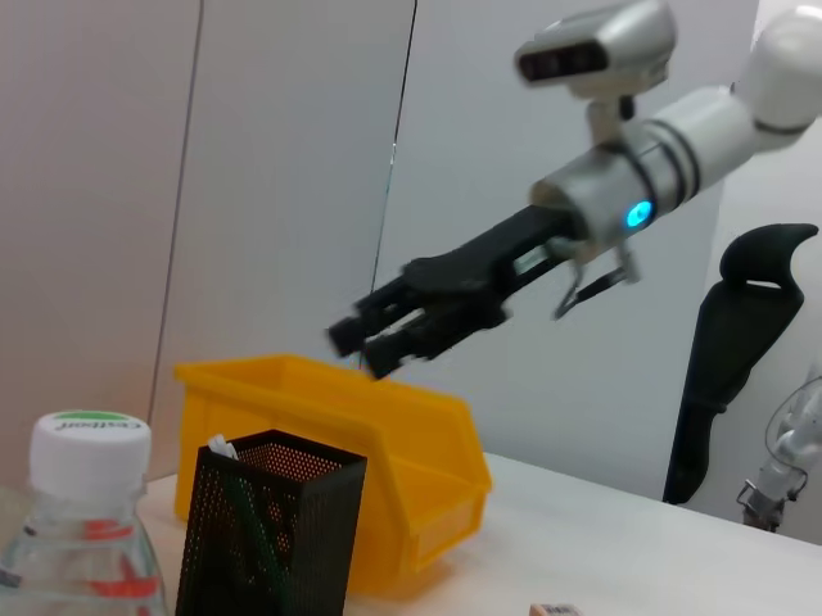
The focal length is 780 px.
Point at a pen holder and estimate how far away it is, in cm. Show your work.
Pixel: (272, 520)
Edges: (189, 517), (354, 541)
Apparent size = √((354 − 189)² + (541 − 517)²) = 167 px
Real size ≈ 9.7 cm
Distance from the camera = focal length × real size / apparent size = 780 × 9.7 / 167 = 45.3 cm
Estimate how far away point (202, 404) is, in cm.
58.3
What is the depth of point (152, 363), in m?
0.657
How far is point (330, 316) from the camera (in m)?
0.931
